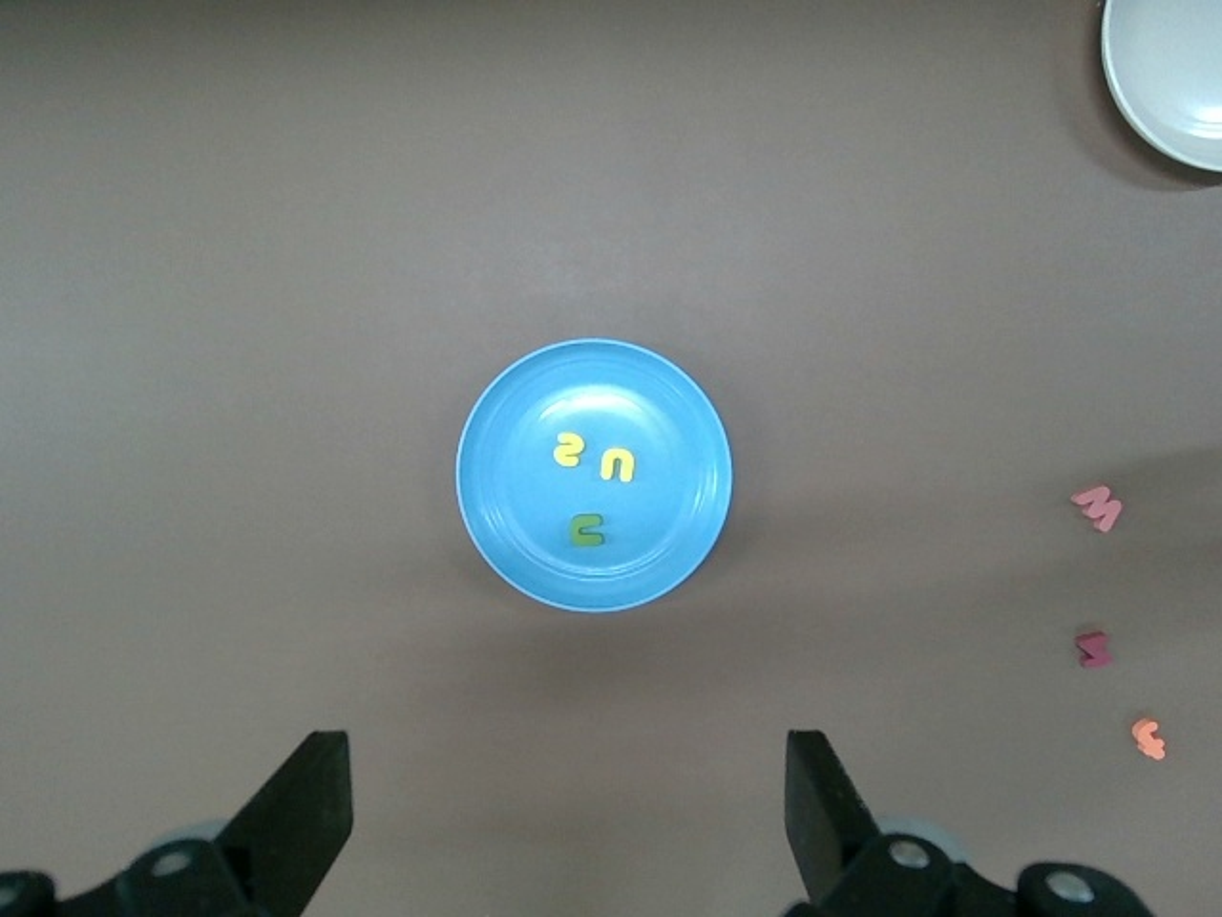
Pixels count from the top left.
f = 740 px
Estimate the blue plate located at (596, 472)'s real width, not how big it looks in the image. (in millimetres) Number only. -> 196
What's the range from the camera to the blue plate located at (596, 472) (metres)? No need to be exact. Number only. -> 0.55
